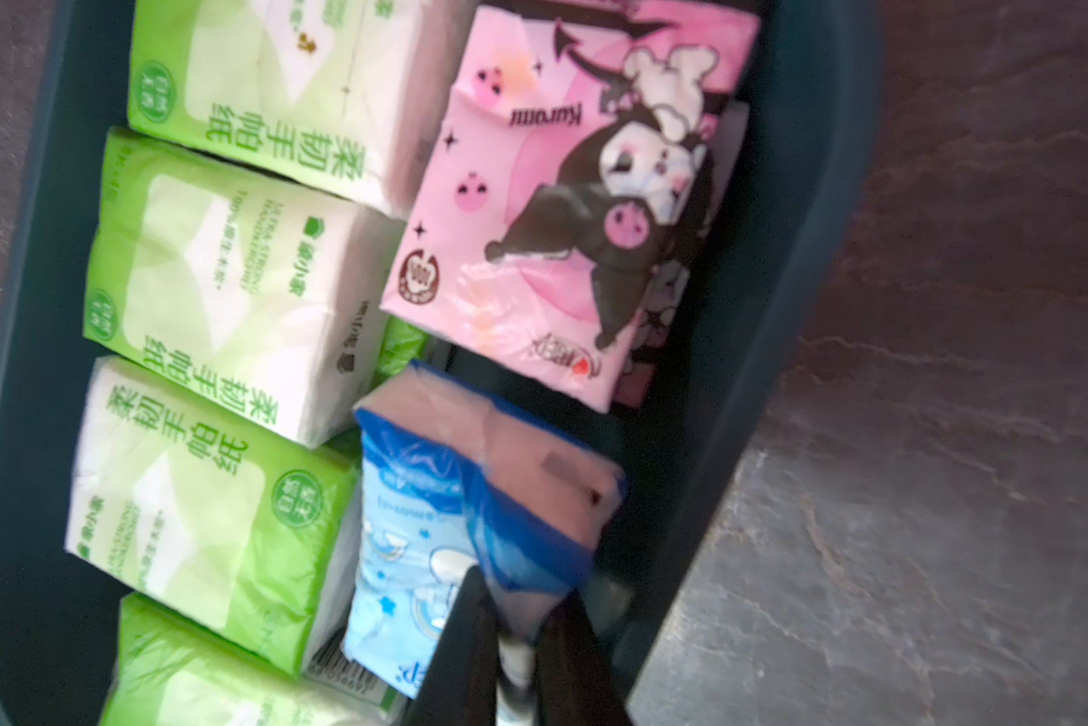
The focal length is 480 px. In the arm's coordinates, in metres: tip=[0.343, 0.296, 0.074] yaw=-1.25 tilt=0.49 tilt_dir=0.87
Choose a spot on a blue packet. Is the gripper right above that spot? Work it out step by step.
Blue packet: pixel (422, 544)
Going straight down, the gripper lands at: (514, 593)
Gap right in the picture ≈ -0.018 m
Gap up in the picture ≈ 0.009 m
Picture right, in the arm's axes = (cos(yaw), sin(yaw)) = (cos(-1.25), sin(-1.25)) = (0.315, -0.949)
Picture up, in the arm's axes = (-sin(yaw), cos(yaw)) = (0.949, 0.315)
Move = gap right * picture right + gap up * picture up = -0.018 * (0.315, -0.949) + 0.009 * (0.949, 0.315) = (0.003, 0.020) m
Goal = tip + move = (0.343, 0.296) + (0.003, 0.020) = (0.346, 0.316) m
Length of the move = sqrt(0.003^2 + 0.020^2) = 0.02022 m
Lined up (within 0.02 m)? 0.02022 >= 0.02, so no
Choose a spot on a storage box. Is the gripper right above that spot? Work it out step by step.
Storage box: pixel (820, 198)
Going straight down, the gripper lands at: (514, 593)
Gap right in the picture ≈ 0.049 m
Gap up in the picture ≈ 0.069 m
Picture right, in the arm's axes = (cos(yaw), sin(yaw)) = (cos(-1.25), sin(-1.25)) = (0.315, -0.949)
Picture up, in the arm's axes = (-sin(yaw), cos(yaw)) = (0.949, 0.315)
Move = gap right * picture right + gap up * picture up = 0.049 * (0.315, -0.949) + 0.069 * (0.949, 0.315) = (0.081, -0.025) m
Goal = tip + move = (0.343, 0.296) + (0.081, -0.025) = (0.424, 0.271) m
Length of the move = sqrt(0.081^2 + (-0.025)^2) = 0.085 m
Lined up (within 0.02 m)? 0.085 >= 0.02, so no
